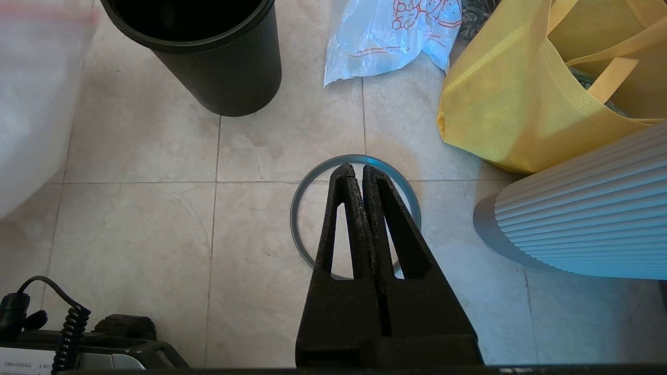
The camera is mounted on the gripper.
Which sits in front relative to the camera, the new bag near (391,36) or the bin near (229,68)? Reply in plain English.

The bin sits closer.

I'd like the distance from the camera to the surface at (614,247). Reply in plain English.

I'd say 0.383m.

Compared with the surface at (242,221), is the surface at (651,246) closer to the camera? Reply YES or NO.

YES.

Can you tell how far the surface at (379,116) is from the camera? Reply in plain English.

That's 0.715m.

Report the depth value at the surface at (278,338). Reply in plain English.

It's roughly 0.613m from the lens.

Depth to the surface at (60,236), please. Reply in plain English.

I'd say 0.641m.

